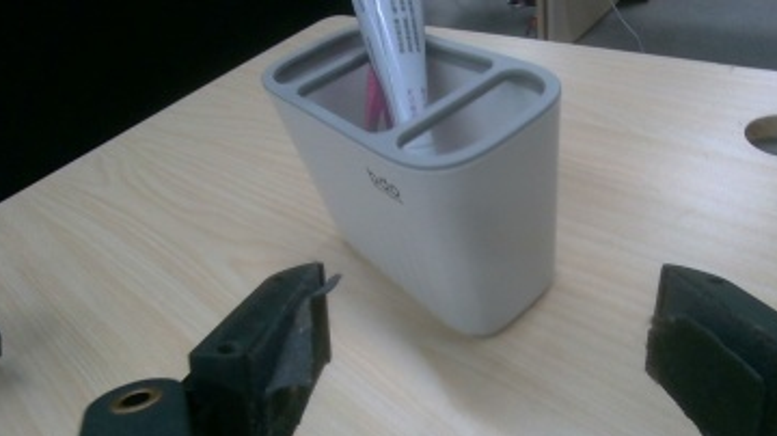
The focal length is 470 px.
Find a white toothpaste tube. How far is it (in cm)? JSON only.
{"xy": [393, 31], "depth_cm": 21.3}
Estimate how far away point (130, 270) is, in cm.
32.8
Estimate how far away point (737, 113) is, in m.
0.34
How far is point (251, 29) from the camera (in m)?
0.62
